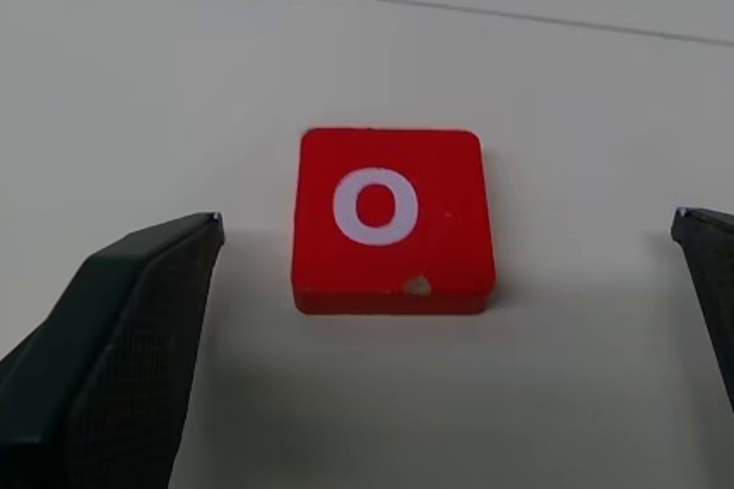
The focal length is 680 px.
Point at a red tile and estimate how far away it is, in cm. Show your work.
Position in the image: (394, 219)
Opposite edges: (295, 221), (488, 221)
Apparent size = 488 - 295 = 193 px
Real size ≈ 3.1 cm
Depth = focal length · real size / apparent size = 680 · 3.1 / 193 = 10.9 cm
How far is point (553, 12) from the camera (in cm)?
16.1
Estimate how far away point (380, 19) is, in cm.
15.6
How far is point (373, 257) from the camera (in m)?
0.105
